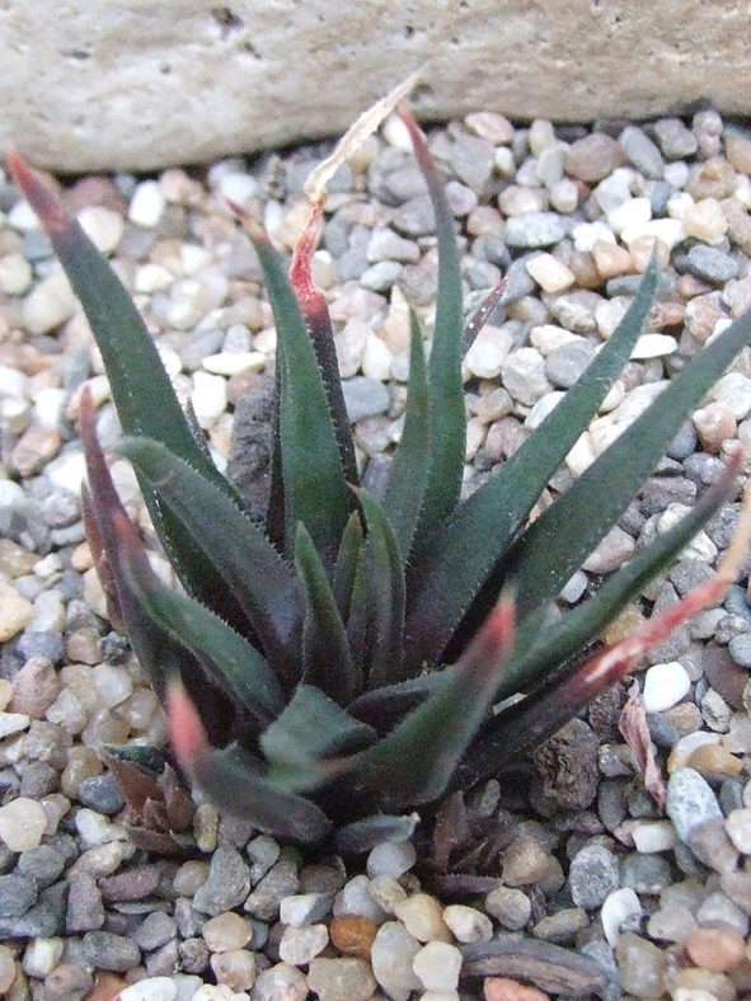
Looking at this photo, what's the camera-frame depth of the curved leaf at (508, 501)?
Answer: Approximately 20.5 centimetres.
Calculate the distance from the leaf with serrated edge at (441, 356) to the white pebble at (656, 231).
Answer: 8.5 centimetres
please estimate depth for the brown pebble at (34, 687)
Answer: Estimated at 24.0 centimetres.
